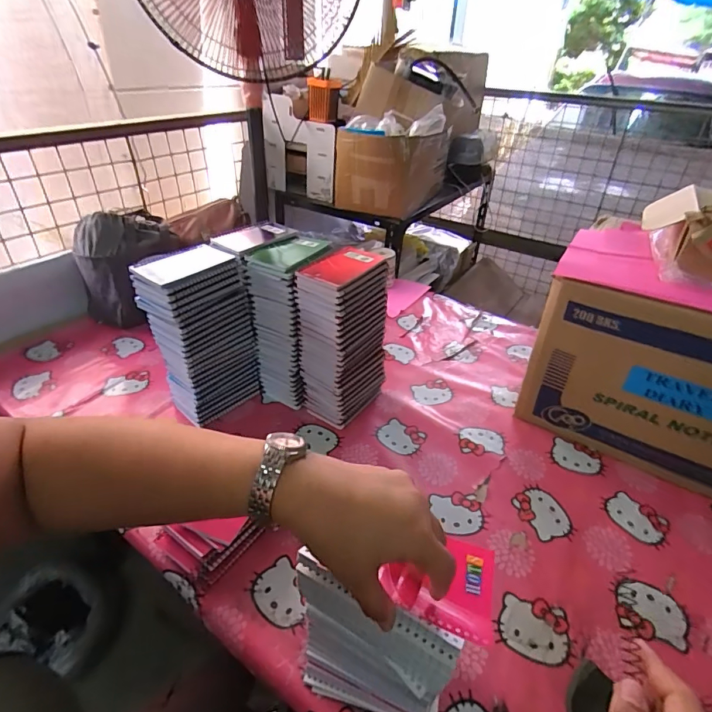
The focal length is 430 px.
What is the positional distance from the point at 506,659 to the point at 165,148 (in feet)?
4.146

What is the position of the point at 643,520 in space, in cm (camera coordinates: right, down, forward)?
(42.3, 24.2, 63.9)

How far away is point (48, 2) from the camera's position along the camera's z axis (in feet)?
4.930

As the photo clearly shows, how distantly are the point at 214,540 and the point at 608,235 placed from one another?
76.1cm

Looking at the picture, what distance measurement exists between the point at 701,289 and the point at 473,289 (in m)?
1.321

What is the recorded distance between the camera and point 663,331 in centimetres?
59.5

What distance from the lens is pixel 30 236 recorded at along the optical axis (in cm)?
92.4

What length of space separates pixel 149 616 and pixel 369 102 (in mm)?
1463

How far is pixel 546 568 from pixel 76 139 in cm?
118.8

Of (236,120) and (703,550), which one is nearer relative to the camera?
(703,550)

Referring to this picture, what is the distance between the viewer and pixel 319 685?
1.509ft

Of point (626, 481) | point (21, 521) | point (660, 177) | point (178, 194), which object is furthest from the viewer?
point (660, 177)

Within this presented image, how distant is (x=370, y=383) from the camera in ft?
2.632

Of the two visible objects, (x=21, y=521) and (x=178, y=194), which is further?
(x=178, y=194)

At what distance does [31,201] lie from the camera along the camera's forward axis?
90.3cm

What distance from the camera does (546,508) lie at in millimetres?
654

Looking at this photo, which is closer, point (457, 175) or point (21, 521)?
point (21, 521)

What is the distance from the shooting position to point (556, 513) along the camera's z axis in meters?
0.650

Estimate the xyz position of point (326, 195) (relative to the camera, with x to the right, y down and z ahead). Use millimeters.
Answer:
(-90, -496, 1330)

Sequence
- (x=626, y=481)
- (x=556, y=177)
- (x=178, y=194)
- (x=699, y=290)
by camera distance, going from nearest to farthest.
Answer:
1. (x=699, y=290)
2. (x=626, y=481)
3. (x=178, y=194)
4. (x=556, y=177)

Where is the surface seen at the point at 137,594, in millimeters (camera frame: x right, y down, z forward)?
(-566, 618, 1133)

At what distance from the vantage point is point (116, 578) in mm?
1176

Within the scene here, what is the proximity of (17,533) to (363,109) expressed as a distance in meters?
1.253
